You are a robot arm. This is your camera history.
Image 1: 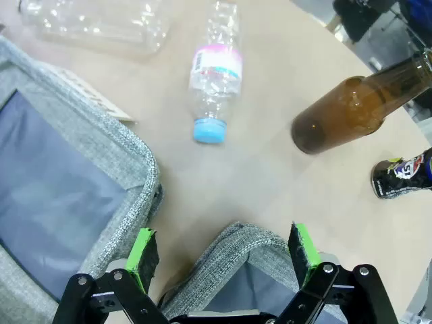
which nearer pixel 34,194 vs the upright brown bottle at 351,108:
the upright brown bottle at 351,108
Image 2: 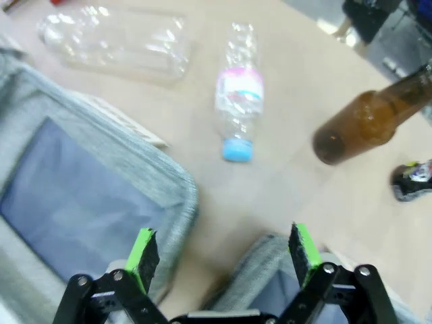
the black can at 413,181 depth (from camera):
25.2 cm
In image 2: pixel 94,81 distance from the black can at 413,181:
45.9 cm
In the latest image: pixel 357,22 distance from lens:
101.7 cm
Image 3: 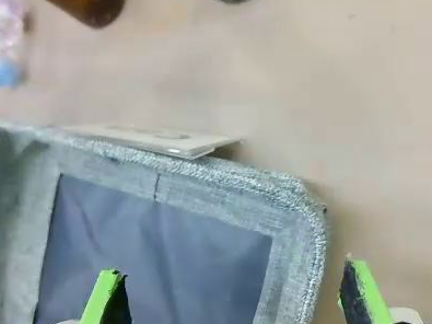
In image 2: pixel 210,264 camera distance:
27.3 cm
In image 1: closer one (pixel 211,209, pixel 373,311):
pixel 373,311
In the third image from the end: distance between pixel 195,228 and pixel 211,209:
2.6 cm
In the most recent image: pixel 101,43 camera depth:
36.4 cm
